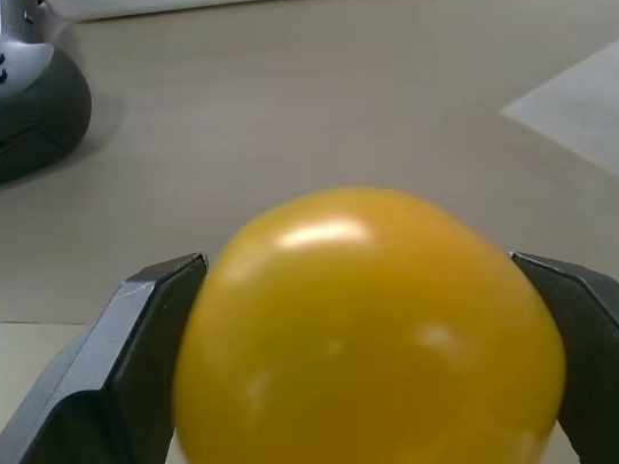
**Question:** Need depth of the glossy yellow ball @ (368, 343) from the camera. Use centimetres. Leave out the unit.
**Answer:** 6.2

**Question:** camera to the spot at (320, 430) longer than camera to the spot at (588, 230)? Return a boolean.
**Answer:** False

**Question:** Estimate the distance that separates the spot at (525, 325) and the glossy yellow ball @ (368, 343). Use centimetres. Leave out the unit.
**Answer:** 2.5

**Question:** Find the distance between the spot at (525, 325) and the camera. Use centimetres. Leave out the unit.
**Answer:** 6.7

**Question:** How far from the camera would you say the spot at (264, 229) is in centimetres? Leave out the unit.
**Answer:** 7.4

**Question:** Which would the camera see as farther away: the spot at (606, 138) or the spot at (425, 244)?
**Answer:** spot at (606, 138)

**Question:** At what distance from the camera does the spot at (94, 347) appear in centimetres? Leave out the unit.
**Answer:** 6.5

